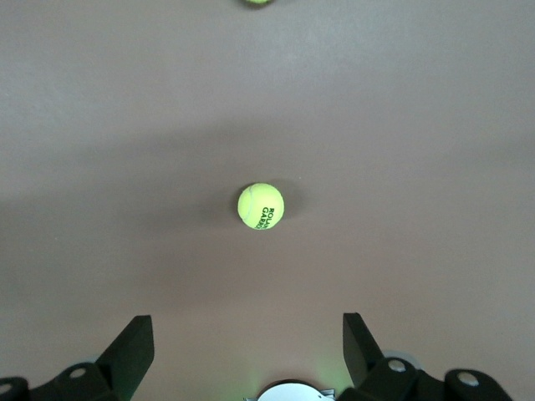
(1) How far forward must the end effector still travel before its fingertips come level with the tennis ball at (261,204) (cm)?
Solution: Approximately 29.3cm.
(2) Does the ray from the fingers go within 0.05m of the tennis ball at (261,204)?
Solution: Yes.
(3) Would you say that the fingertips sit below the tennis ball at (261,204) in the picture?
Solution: Yes.
